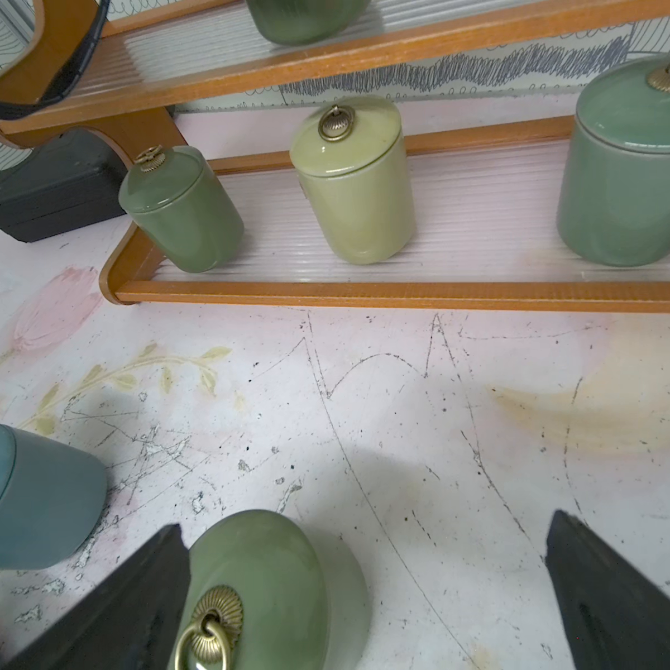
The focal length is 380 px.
The real width of the olive canister seen at [175, 199] is roughly 0.070 m.
The physical width of the yellow-green canister seen at [349, 157] comes out to 0.074 m.
Of the two, the olive canister seen at [175, 199] and the yellow-green canister seen at [349, 157], the farther is the olive canister.
